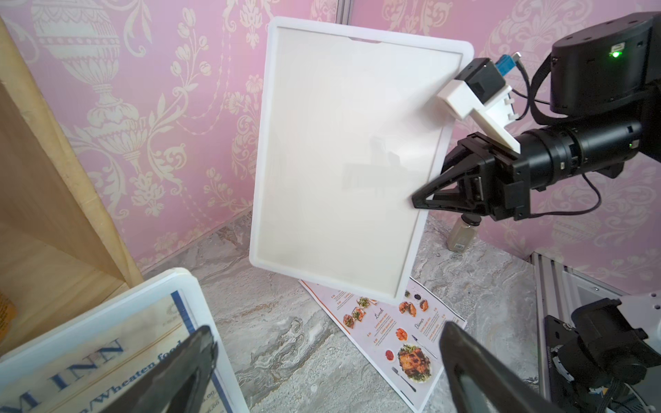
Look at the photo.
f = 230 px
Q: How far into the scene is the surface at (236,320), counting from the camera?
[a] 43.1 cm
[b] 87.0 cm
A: a
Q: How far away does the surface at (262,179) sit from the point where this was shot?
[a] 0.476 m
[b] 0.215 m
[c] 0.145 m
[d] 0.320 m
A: d
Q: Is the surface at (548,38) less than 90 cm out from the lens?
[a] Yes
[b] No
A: a
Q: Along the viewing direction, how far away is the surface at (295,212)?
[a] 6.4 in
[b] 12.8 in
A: b
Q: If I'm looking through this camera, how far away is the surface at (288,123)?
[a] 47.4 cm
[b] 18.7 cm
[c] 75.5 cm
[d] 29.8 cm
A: d
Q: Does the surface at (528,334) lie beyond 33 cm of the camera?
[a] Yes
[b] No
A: a
